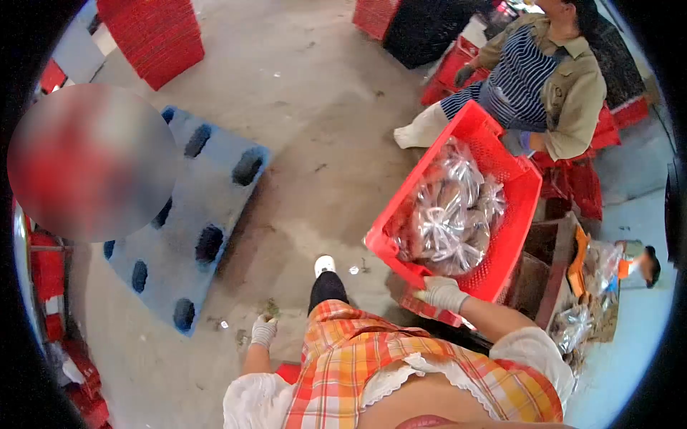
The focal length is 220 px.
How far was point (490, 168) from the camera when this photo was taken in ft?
2.36

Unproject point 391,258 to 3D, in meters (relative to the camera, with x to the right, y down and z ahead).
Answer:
(0.096, 0.101, 0.482)

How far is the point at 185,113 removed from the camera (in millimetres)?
979

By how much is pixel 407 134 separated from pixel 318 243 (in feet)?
2.68

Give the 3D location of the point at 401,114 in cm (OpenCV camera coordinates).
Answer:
(36.5, -68.2, 137.3)

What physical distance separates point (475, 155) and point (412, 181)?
1.328 feet

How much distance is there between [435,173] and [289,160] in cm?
93.6

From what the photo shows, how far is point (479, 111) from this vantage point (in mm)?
586

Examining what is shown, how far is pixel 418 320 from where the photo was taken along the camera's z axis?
3.660 ft

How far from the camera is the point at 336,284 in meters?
0.97

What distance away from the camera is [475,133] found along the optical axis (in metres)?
0.64

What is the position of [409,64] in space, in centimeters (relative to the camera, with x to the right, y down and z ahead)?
(47.8, -117.2, 138.9)

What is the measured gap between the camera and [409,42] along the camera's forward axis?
1355 mm

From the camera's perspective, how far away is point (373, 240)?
0.49m

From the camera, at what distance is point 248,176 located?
1.05 m

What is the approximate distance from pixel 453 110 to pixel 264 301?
1.44 m

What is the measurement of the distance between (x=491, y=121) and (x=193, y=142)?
4.751ft

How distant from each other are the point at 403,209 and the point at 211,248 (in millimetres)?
923
